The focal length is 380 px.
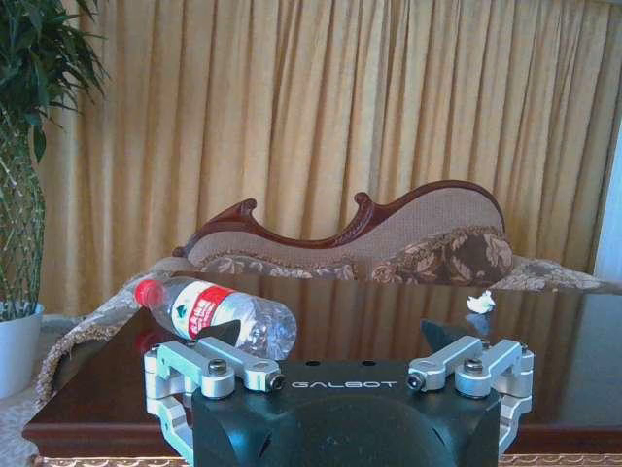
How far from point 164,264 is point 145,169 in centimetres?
84.9

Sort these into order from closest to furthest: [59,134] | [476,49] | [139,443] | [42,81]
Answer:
[139,443] < [42,81] < [59,134] < [476,49]

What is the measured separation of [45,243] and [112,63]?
3.663ft

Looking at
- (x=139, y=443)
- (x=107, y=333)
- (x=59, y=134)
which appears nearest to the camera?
(x=139, y=443)

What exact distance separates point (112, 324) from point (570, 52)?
123.96 inches

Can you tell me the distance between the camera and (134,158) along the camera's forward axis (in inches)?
88.47

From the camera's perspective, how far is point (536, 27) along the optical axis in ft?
8.27

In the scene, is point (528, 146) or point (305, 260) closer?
point (305, 260)

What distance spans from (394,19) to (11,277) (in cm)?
247.7

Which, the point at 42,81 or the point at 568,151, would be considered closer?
the point at 42,81

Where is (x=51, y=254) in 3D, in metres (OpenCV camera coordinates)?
(-1.539, 0.096, 2.246)

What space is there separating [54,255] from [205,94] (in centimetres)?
130.4

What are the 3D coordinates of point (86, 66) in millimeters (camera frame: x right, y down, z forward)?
(-1028, -779, 1725)

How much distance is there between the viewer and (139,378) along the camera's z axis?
1.089ft

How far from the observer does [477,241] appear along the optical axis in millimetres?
1751

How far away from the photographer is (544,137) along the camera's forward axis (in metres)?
2.58

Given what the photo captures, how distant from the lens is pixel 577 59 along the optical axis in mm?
2599

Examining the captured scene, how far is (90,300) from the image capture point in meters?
2.31

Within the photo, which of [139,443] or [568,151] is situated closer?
[139,443]

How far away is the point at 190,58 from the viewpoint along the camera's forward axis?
221.4 cm

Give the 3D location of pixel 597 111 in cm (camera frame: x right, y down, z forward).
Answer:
(198.9, -88.4, 264.6)

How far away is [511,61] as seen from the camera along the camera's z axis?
2523 millimetres

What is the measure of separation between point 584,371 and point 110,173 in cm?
237.3
